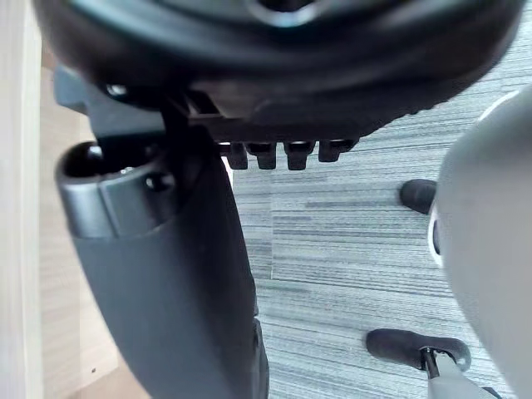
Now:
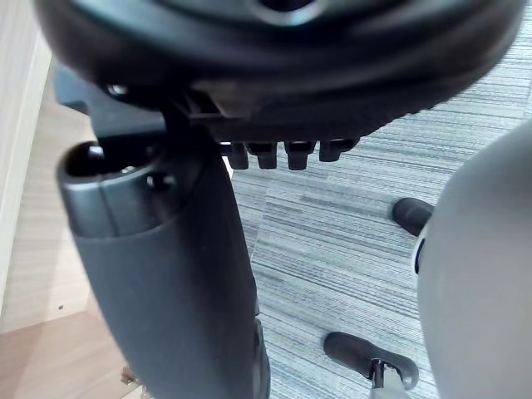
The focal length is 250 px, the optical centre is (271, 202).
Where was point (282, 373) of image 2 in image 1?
[331, 385]
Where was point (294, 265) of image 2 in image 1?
[316, 273]
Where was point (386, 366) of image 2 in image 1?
[436, 352]
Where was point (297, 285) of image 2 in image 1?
[324, 292]
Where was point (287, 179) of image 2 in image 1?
[288, 189]
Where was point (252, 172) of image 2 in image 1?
[252, 191]
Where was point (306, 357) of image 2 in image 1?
[351, 362]
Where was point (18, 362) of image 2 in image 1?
out of view
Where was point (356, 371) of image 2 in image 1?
[406, 365]
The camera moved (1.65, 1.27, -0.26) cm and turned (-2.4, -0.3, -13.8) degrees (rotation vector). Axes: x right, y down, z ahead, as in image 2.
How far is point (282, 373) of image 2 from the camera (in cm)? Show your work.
Same point in image 1: (331, 385)
Lens distortion: small
Corrected for the turn = (331, 385) rotated by (2.4, 0.3, 13.8) degrees = (288, 378)
Shift in x = 288 − 282 = 6 px, too small to triangulate
Estimated depth ≈ 61.4 cm
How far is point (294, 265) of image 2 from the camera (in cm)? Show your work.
Same point in image 1: (316, 273)
Lens distortion: small
Corrected for the turn = (316, 273) rotated by (2.4, 0.3, 13.8) degrees = (300, 271)
Shift in x = 300 − 294 = 6 px, too small to triangulate
Estimated depth ≈ 62.3 cm
